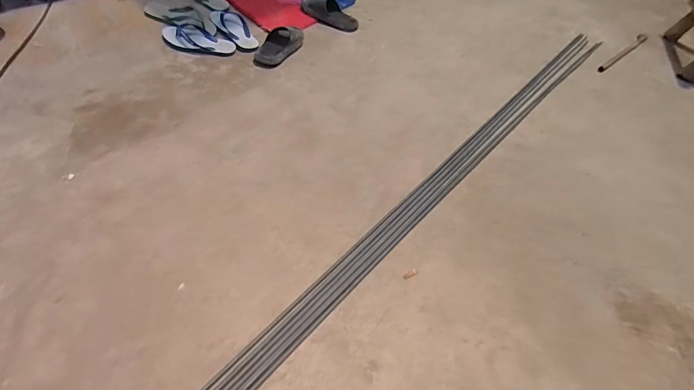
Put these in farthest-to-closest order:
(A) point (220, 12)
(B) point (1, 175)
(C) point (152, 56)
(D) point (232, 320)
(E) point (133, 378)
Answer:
(A) point (220, 12) > (C) point (152, 56) > (B) point (1, 175) > (D) point (232, 320) > (E) point (133, 378)

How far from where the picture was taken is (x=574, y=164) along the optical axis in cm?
121.9

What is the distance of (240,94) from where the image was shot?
121.0 cm

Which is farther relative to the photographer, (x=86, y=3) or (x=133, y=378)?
(x=86, y=3)

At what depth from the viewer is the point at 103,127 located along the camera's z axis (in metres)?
1.00

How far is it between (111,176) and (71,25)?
0.75m

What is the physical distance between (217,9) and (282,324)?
4.323 feet

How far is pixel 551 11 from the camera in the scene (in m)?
2.21

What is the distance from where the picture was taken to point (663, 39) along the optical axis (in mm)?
2103

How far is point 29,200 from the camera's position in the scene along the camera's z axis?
801 millimetres

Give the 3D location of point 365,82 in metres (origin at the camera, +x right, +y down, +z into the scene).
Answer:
(0.056, -0.393, 1.362)

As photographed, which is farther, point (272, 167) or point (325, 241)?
point (272, 167)

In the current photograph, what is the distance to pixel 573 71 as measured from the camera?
1675 millimetres

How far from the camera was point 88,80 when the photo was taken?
1106 millimetres

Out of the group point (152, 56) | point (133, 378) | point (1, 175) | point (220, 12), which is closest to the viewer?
point (133, 378)

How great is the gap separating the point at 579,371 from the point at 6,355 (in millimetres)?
986

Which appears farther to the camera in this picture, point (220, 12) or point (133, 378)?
point (220, 12)

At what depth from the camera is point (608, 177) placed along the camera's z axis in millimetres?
1215

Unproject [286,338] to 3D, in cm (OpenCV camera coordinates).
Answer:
(-11.2, 25.3, 69.5)

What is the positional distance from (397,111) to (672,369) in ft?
2.84

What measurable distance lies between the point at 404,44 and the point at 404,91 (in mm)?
400

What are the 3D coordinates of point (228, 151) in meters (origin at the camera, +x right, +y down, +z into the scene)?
(-0.312, -0.113, 0.987)

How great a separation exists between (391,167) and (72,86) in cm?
96.3
